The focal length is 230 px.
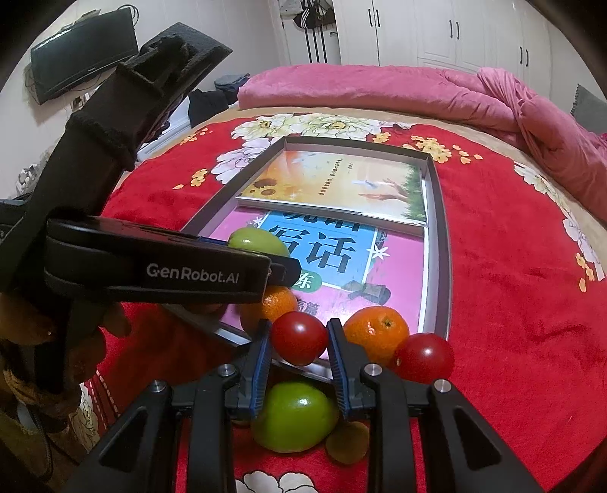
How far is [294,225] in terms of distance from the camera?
0.738 feet

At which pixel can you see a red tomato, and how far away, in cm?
(299, 338), 10.2 cm

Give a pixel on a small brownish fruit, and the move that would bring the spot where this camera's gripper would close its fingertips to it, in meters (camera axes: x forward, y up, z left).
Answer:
(347,442), offset (-0.031, -0.060, -0.024)

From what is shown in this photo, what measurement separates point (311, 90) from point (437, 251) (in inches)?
25.14

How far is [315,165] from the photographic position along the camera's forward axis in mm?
289

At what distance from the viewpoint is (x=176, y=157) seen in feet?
1.306

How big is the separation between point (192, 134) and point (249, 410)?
25.91 inches

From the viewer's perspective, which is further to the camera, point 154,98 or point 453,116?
point 453,116

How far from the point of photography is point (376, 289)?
169mm

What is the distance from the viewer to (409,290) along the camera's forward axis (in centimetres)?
16.5

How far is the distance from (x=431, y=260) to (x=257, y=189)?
7.87 inches

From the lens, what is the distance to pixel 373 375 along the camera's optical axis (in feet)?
0.241

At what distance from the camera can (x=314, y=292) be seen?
173mm

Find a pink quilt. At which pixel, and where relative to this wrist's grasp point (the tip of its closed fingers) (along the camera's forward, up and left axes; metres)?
[379, 91], offset (0.348, 0.512, -0.215)

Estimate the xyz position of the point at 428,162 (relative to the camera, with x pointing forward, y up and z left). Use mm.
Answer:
(256, 139, -172)

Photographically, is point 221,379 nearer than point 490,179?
Yes

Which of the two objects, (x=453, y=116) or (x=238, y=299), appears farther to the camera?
(x=453, y=116)

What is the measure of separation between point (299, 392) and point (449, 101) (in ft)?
2.352

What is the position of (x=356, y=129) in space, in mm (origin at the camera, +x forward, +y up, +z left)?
(373, 255, -105)

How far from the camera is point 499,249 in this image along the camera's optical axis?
0.168 metres
